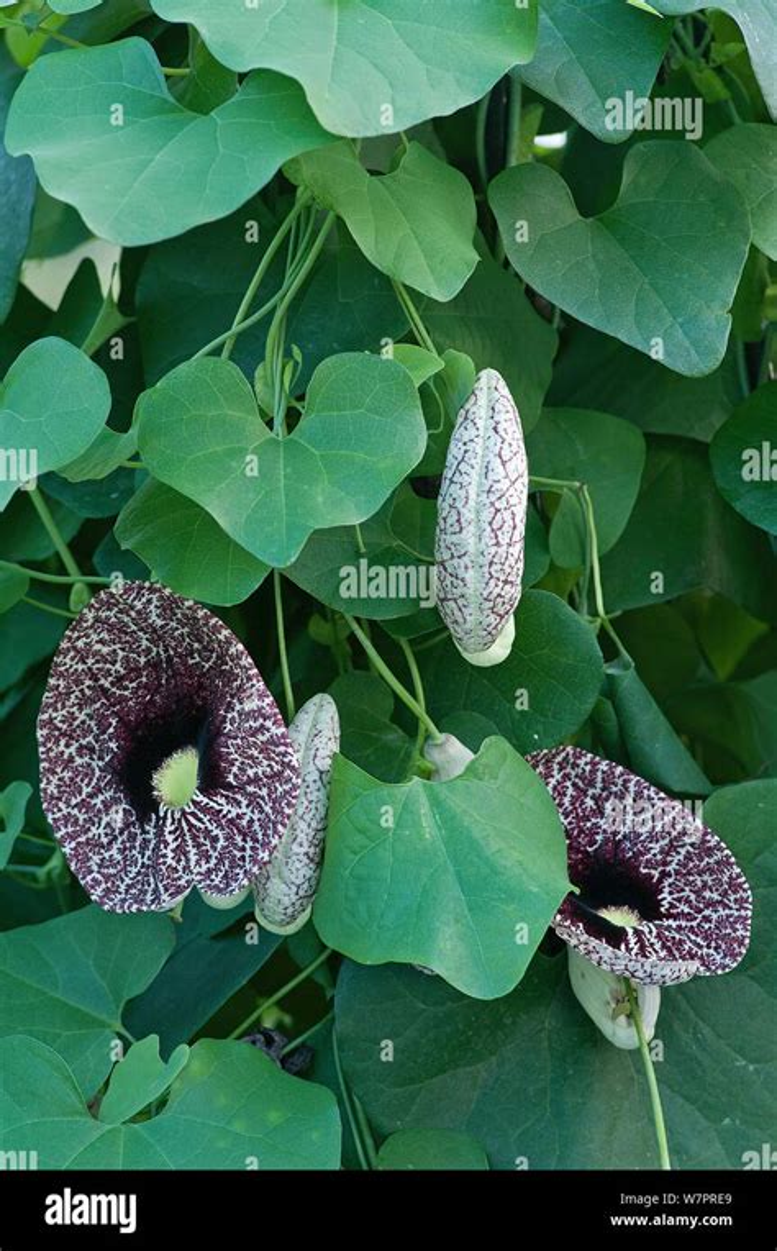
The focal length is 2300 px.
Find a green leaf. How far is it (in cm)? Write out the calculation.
Position in the image: (287, 468)
Endpoints: (143, 454), (422, 441)
Apparent size = √((422 − 143)² + (454 − 441)²) = 279 px
Real size ≈ 6.7 cm
Distance = focal length × real size / apparent size = 2300 × 6.7 / 279 = 55.2 cm
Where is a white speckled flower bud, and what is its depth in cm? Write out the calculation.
Position in the image: (484, 523)
Endpoints: (477, 661), (490, 369)
Apparent size = √((490 − 477)² + (661 − 369)²) = 292 px
Real size ≈ 7.0 cm
Distance = focal length × real size / apparent size = 2300 × 7.0 / 292 = 55.1 cm
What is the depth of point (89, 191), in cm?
53.5
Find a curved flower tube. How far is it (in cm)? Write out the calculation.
Position in the image: (163, 753)
Endpoints: (130, 582), (186, 894)
Apparent size = √((186 − 130)² + (894 − 582)²) = 317 px
Real size ≈ 8.0 cm
Distance = focal length × real size / apparent size = 2300 × 8.0 / 317 = 58.0 cm
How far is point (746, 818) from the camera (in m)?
0.635
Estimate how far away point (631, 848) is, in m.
0.611
